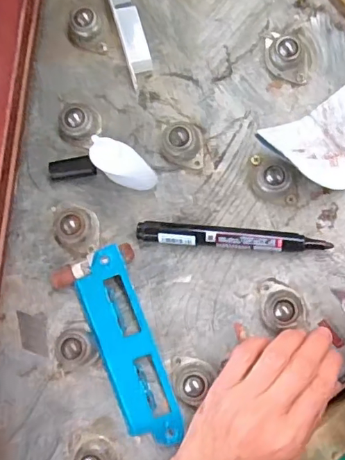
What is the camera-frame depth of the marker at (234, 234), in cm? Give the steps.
Edges: (135, 231), (333, 247)
Real size parallel to the image plane ≈ 14.2 cm
Size in pixels = √((333 - 135)² + (247 - 231)²) = 199 px
Focal length ≈ 490 px
Distance = focal length × real size / size in pixels = 490 × 14.2 / 199 = 35.0 cm
